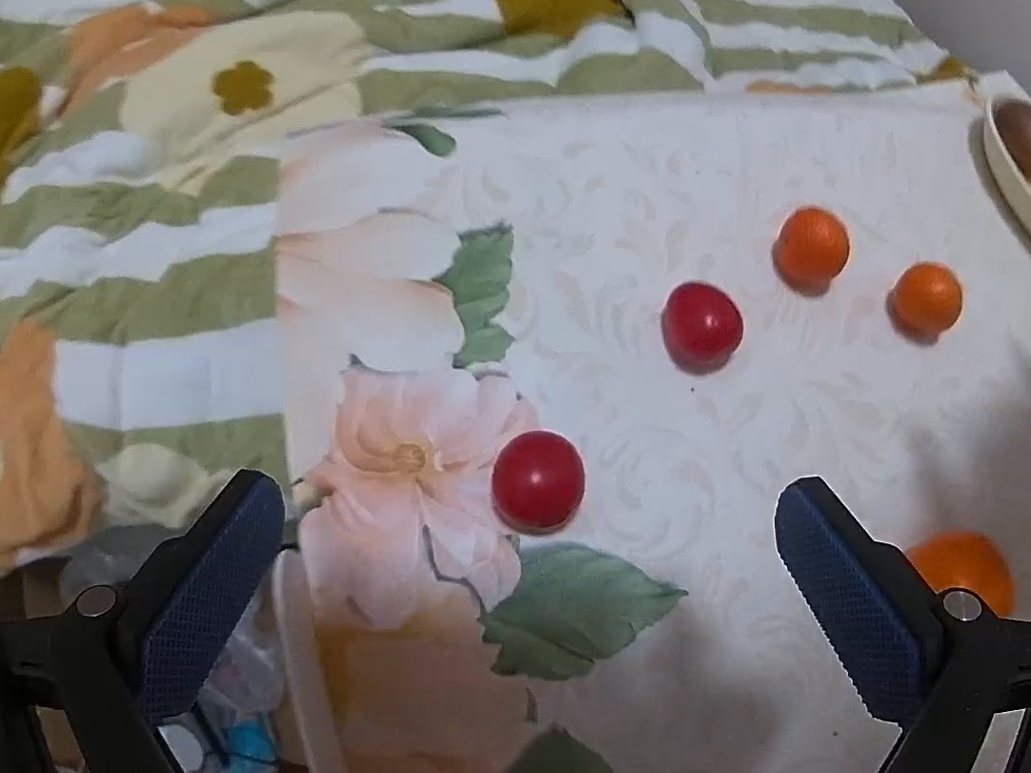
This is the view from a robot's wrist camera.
If the picture were gradually cropped from its left side, which of the red round fruit at (538,473) or the orange at (809,253) would survive longer?
the orange
From the camera's view, the red round fruit at (538,473) is on which side of the orange at (809,253): right or left?
left
